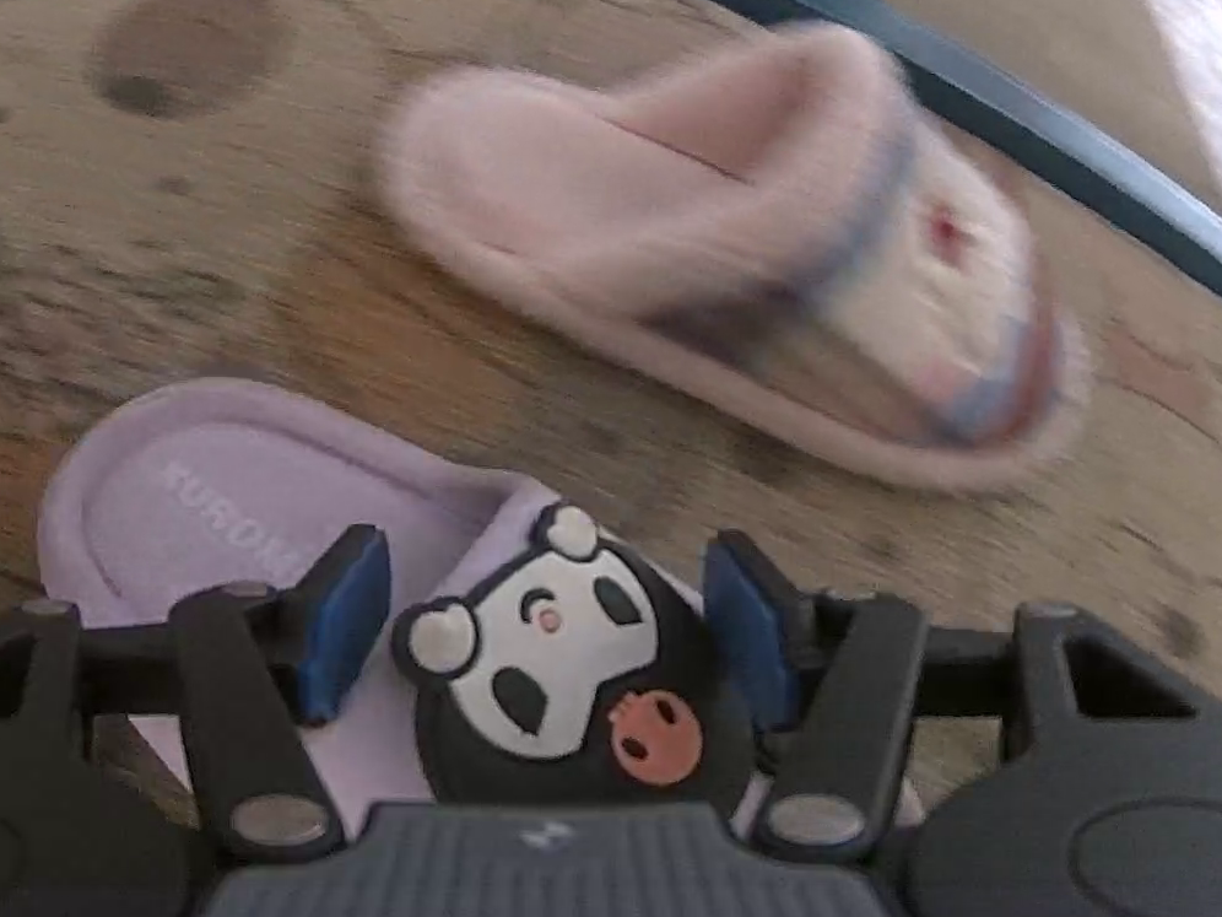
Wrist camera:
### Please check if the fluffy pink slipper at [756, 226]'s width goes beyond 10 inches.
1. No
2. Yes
1

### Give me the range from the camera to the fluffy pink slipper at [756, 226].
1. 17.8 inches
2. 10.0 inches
2

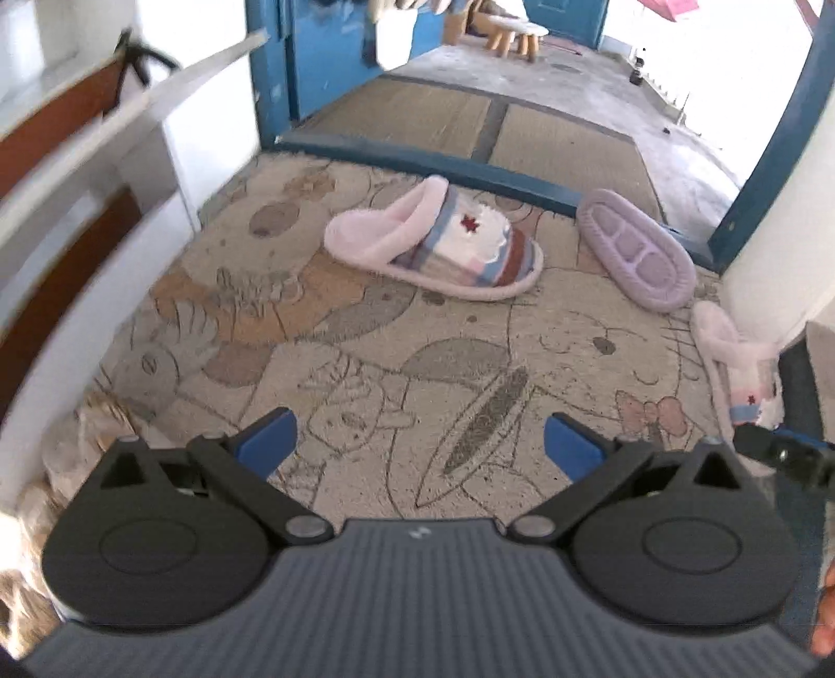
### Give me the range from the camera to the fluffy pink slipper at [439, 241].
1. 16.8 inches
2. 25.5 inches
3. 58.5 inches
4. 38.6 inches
1

